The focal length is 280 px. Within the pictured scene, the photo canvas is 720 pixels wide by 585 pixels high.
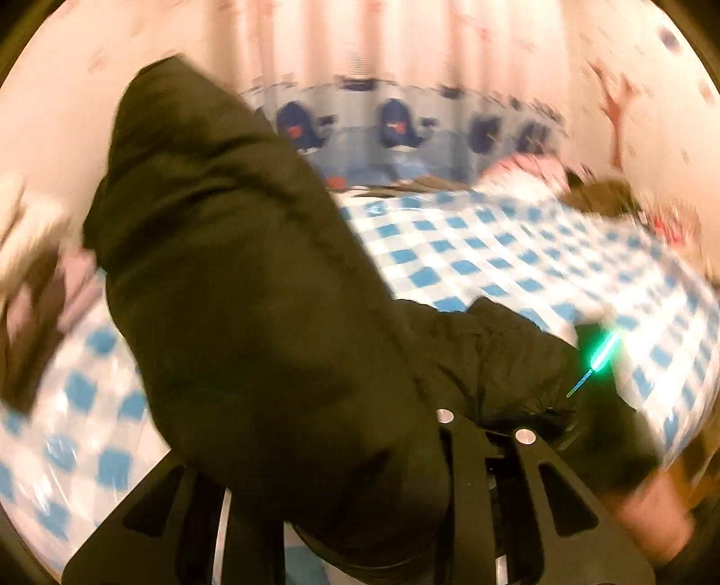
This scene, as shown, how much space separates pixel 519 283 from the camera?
1.827 ft

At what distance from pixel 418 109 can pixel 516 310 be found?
896 mm

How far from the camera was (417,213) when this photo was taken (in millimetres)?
809

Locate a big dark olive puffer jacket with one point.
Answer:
(234, 279)

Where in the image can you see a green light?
[603, 355]

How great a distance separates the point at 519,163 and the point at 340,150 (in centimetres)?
90.2

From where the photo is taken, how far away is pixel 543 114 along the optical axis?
1.01 m

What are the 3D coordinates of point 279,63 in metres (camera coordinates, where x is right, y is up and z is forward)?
(-0.288, 0.850, 0.737)

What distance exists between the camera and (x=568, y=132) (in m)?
1.10

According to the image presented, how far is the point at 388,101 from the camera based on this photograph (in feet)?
2.92

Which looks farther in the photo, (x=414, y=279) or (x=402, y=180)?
(x=402, y=180)

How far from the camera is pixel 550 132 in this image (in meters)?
1.08

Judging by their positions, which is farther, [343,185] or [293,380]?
[343,185]

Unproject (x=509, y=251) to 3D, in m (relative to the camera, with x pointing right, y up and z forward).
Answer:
(0.422, 0.114, 0.680)

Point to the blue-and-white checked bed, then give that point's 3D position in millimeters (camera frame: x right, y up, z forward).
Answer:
(473, 251), at (312, 110, 696)

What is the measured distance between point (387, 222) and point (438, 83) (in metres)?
0.71

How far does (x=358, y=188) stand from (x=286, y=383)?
1097mm

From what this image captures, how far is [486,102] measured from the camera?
940 millimetres

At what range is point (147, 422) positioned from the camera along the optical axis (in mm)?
292

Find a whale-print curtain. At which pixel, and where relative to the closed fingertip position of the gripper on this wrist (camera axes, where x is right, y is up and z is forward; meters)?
[396, 121], offset (0.156, 0.712, 0.809)
